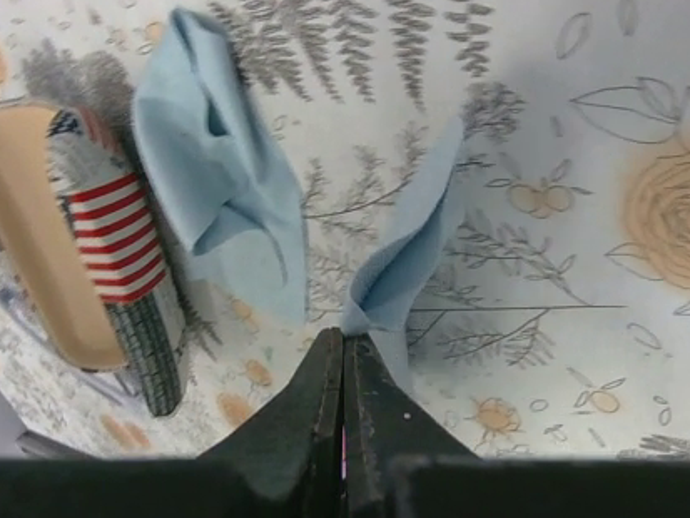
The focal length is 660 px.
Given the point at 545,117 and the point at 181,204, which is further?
the point at 181,204

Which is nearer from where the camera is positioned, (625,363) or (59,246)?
(625,363)

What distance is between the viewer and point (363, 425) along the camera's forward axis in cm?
8.6

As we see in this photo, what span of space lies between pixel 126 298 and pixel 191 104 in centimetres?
8.9

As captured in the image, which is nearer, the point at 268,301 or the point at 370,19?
the point at 370,19

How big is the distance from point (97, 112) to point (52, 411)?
17.22 inches

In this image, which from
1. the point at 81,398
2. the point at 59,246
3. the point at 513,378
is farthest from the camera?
the point at 81,398

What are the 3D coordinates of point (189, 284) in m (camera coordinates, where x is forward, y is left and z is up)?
(0.337, 0.080, -0.013)

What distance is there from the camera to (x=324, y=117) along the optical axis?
0.720 ft

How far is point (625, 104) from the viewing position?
15.9cm

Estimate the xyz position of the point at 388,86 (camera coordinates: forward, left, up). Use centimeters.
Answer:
(19.7, -1.3, 5.2)

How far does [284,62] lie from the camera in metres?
0.22

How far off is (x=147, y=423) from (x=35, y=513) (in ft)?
1.62

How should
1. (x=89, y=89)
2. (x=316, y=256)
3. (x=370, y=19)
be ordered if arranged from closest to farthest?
(x=370, y=19) < (x=316, y=256) < (x=89, y=89)

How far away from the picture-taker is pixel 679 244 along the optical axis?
0.561 feet

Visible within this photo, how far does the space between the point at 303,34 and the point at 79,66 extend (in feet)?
0.43

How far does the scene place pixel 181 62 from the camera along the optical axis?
0.24m

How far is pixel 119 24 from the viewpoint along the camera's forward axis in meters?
0.26

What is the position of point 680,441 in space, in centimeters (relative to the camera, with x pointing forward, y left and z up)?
(20.6, -10.7, -5.8)

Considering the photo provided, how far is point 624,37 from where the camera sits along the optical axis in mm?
151

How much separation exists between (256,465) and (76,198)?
0.20m

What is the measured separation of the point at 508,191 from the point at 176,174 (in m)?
0.13

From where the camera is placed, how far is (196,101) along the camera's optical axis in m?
0.24
